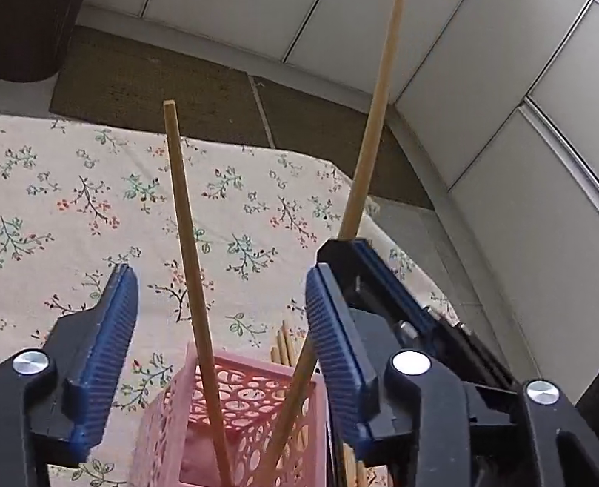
Range to the point at <560, 222>? about 86.1 cm
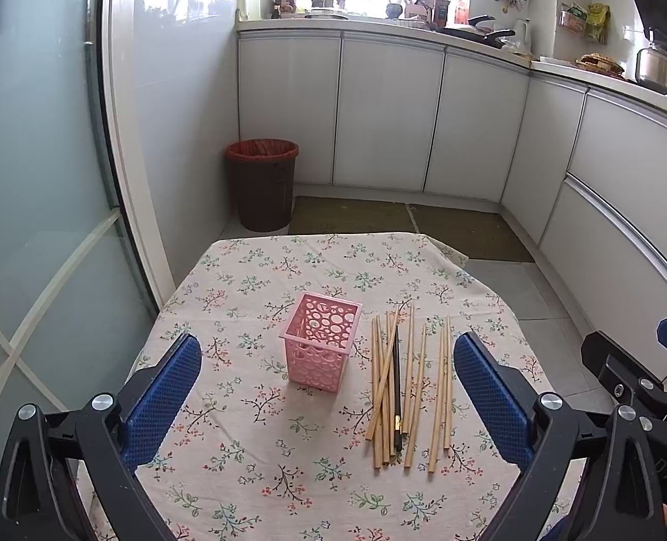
Range to the point at <176, 4>? about 47.3 cm
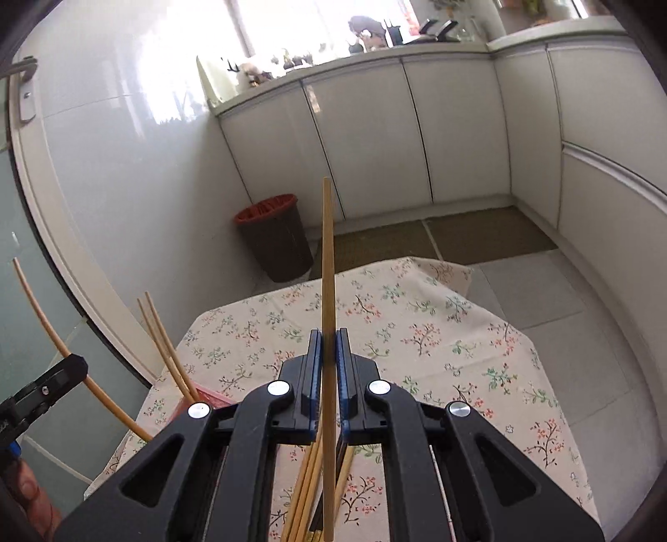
Range to the point at <384, 113>? about 83.4 cm
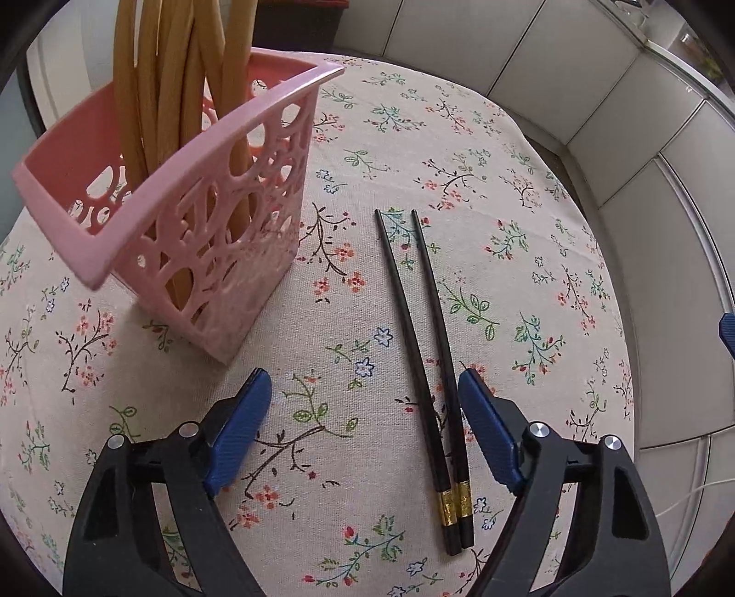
Range to the point at <294, 415>? about 11.3 cm
